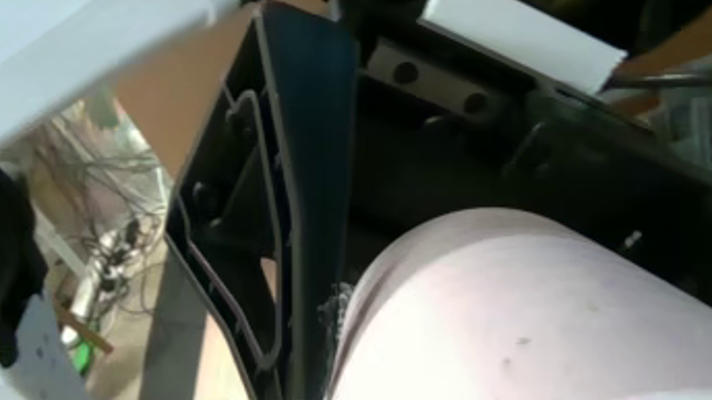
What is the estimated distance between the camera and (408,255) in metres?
0.136

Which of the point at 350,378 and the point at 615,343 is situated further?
the point at 350,378

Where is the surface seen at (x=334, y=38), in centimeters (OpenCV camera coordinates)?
(-0.5, -3.2, 13.7)

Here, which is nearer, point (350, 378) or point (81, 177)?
point (350, 378)

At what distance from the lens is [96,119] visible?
274.6 cm

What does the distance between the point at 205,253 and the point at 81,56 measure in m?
0.118

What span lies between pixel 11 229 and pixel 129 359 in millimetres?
2079

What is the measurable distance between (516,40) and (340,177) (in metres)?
0.066

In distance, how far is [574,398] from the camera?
6.2cm

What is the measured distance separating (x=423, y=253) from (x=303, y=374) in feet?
0.114

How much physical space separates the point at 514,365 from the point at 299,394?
0.046m

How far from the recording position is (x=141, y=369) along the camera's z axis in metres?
2.171

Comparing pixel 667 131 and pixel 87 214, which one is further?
pixel 87 214

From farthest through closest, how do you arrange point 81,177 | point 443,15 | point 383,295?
point 81,177 > point 443,15 > point 383,295

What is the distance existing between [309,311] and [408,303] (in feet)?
0.058

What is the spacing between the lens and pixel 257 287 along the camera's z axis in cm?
14.6

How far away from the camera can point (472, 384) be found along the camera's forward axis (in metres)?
0.074

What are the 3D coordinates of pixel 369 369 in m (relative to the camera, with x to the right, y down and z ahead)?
(0.002, 0.024, 0.095)

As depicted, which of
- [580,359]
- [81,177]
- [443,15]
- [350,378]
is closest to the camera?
[580,359]

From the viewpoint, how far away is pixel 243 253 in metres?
0.154

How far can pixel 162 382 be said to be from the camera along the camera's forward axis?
2077mm

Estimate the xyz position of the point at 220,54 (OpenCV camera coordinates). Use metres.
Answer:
(-0.140, -0.149, 0.693)

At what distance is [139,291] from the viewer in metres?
2.545
